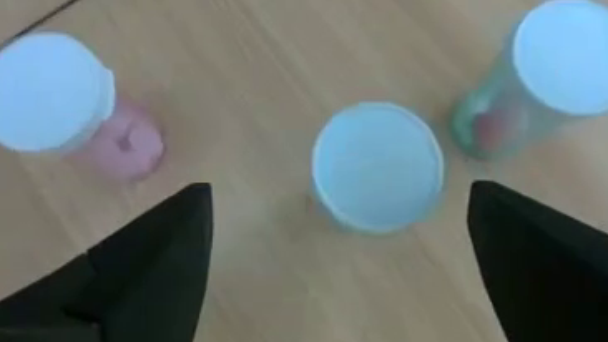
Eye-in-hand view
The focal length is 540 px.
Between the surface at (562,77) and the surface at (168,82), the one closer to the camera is the surface at (562,77).
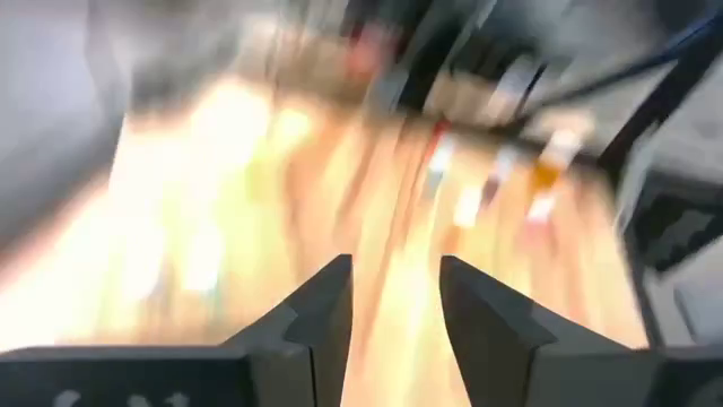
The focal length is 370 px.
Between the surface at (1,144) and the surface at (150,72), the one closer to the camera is the surface at (1,144).
